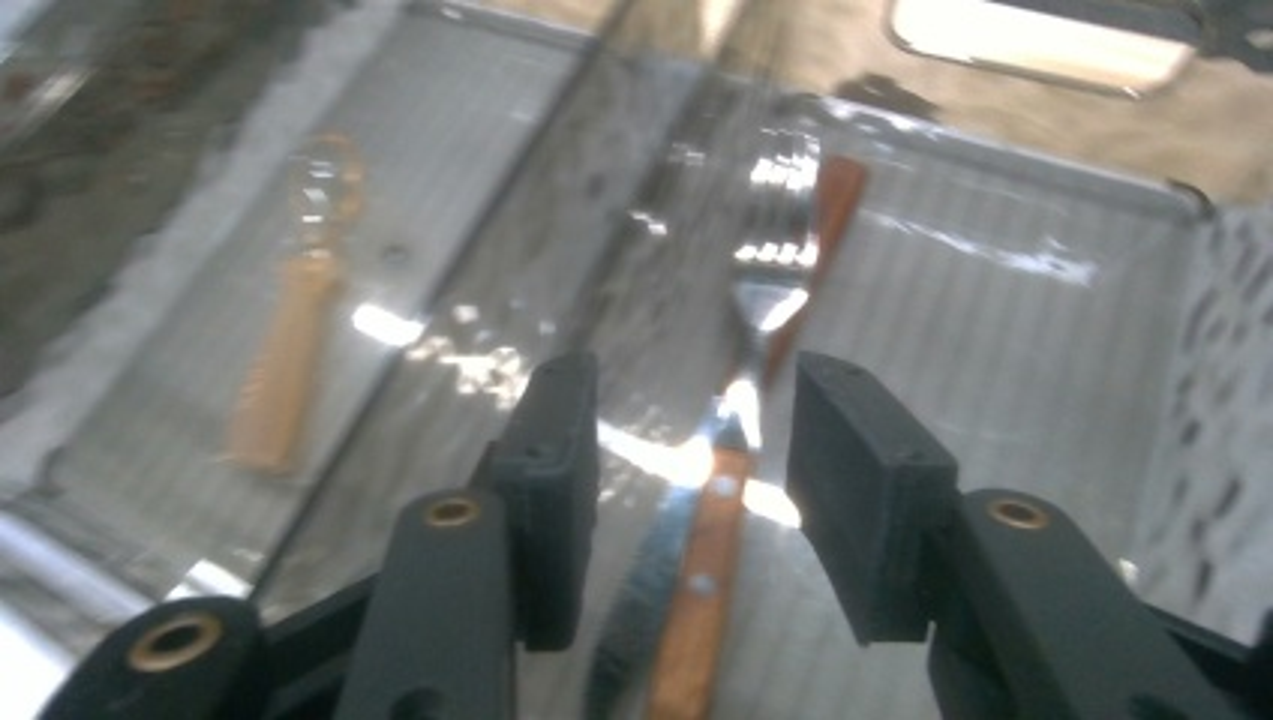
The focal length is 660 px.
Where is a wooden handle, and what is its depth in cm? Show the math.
Position in the image: (268, 424)
Endpoints: (255, 470), (309, 255)
Span in the image = sqrt((309 - 255)^2 + (470 - 255)^2) = 222 px
Physical span: about 8.0 cm
Depth = focal length * physical span / span in the image = 660 * 8.0 / 222 = 23.8 cm
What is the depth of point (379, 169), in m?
0.267
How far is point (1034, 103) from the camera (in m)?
0.219
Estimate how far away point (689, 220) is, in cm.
20.1
